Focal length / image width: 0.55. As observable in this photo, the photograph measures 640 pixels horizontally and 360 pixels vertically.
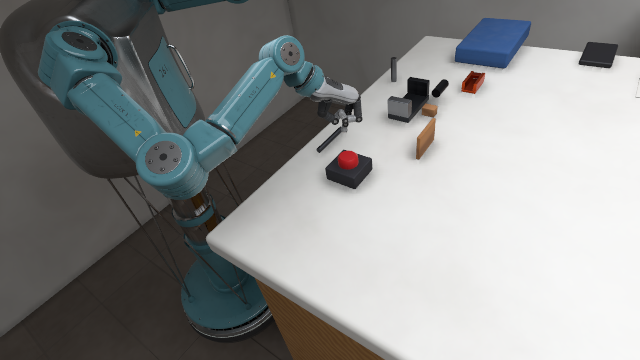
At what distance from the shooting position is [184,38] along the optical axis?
83.13 inches

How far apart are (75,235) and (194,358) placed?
3.242 feet

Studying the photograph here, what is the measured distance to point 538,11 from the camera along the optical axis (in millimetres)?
1795

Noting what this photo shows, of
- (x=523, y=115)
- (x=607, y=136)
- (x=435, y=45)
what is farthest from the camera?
(x=435, y=45)

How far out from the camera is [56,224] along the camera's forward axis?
1.86m

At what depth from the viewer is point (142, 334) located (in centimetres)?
170.8

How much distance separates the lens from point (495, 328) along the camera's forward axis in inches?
23.87

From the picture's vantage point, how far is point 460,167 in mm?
909

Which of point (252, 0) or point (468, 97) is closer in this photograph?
point (468, 97)

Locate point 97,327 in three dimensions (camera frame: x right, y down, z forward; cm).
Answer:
(-109.8, 72.8, 177.1)

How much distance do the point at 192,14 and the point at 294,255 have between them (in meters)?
1.88

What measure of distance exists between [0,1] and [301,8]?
5.734 feet

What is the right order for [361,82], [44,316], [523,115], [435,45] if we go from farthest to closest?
[361,82]
[44,316]
[435,45]
[523,115]

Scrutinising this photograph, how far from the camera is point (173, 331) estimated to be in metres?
1.70

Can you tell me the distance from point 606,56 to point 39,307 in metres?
2.76

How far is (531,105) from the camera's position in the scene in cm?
106.0

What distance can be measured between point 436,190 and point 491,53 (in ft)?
2.17

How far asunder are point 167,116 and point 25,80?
0.905 feet

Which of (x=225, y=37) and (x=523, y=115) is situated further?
(x=225, y=37)

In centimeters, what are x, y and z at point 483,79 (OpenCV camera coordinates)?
(53.6, -32.9, 117.6)

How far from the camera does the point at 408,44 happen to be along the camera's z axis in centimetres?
231.5

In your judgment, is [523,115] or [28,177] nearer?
[523,115]

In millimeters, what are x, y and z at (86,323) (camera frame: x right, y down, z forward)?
(-1169, 718, 1797)
